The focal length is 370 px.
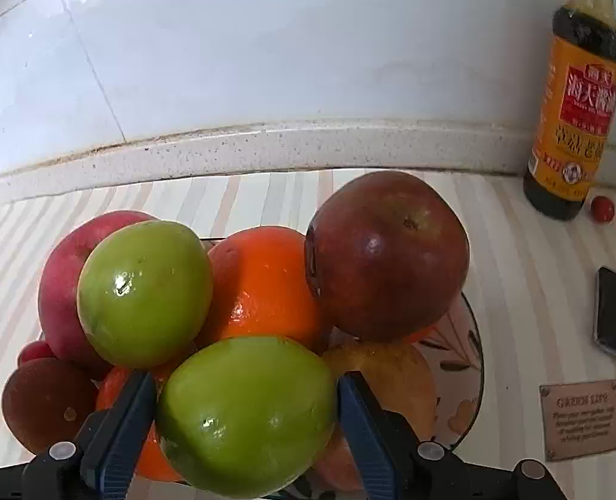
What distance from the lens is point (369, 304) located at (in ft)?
0.366

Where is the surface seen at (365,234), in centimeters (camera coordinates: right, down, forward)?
(1.7, -0.5, 10.9)

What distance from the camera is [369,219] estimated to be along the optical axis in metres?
0.110

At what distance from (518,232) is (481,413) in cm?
14.7

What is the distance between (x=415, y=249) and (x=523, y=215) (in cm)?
21.8

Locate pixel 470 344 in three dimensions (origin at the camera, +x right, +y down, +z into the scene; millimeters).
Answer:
(89, 48, 184)

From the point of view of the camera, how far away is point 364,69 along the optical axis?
255mm

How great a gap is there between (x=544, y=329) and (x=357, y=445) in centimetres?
17.6

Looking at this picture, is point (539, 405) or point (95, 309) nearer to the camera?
point (95, 309)

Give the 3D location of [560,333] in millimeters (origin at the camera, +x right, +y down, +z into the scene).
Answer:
(165, 48, 195)

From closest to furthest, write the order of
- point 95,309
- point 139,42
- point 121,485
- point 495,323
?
1. point 121,485
2. point 95,309
3. point 495,323
4. point 139,42

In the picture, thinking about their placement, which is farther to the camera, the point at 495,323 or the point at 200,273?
the point at 495,323

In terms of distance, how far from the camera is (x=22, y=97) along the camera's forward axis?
26.0 centimetres

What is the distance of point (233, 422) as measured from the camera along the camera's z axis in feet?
0.279

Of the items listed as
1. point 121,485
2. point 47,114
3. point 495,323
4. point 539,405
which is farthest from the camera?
point 47,114

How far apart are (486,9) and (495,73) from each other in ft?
0.173

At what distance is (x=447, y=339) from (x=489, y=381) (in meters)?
0.037

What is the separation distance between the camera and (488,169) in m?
0.294

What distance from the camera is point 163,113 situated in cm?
28.8

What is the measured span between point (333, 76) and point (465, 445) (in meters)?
0.255

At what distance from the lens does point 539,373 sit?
0.180 metres

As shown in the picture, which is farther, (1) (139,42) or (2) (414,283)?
(1) (139,42)

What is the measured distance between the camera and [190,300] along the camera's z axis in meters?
0.104
